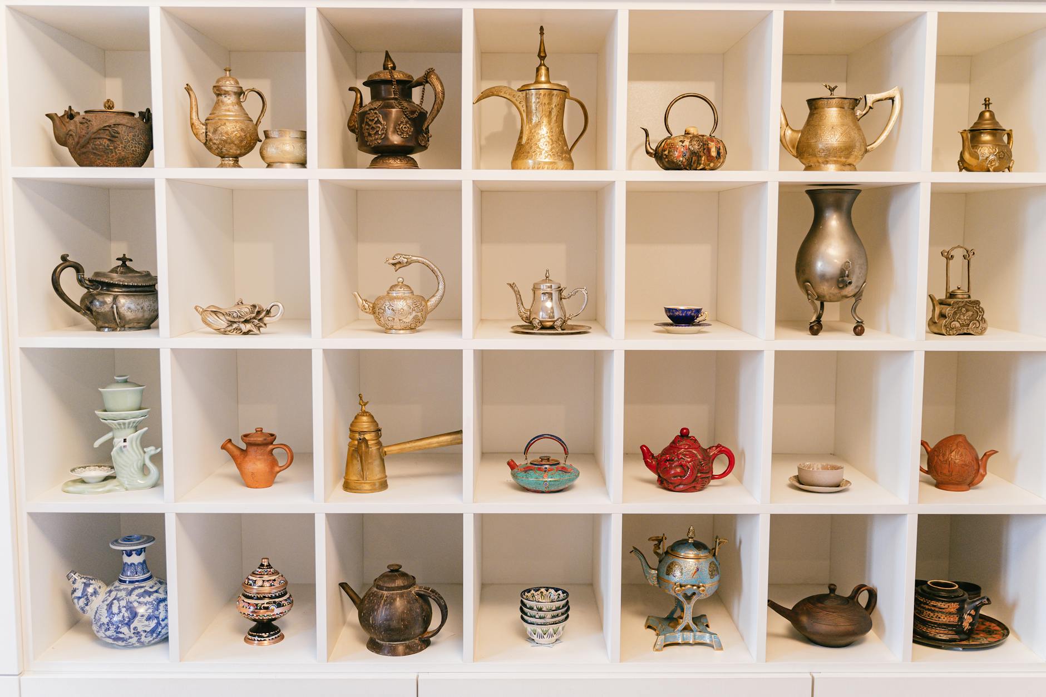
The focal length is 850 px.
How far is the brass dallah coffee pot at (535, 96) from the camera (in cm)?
184.7
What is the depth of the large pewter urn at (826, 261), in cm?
182.2
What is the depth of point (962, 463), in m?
1.853
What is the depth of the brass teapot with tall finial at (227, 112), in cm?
181.8
